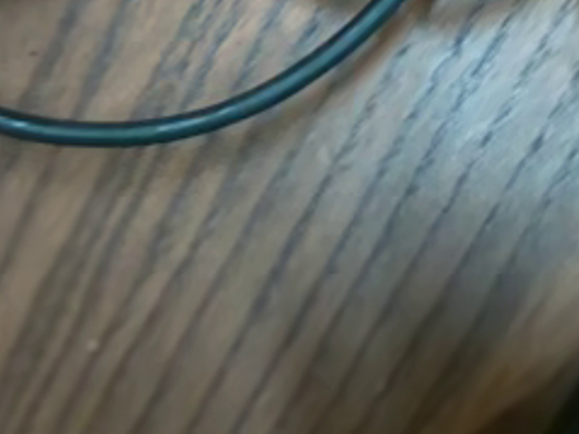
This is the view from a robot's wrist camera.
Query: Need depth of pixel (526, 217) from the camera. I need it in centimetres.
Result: 13 centimetres.
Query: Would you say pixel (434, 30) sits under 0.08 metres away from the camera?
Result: No.
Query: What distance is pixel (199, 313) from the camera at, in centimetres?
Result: 14 centimetres.
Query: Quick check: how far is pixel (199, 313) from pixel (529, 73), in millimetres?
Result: 70 millimetres.
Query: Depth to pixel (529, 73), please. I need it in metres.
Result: 0.13 metres.
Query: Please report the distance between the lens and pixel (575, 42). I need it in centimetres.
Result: 13 centimetres.
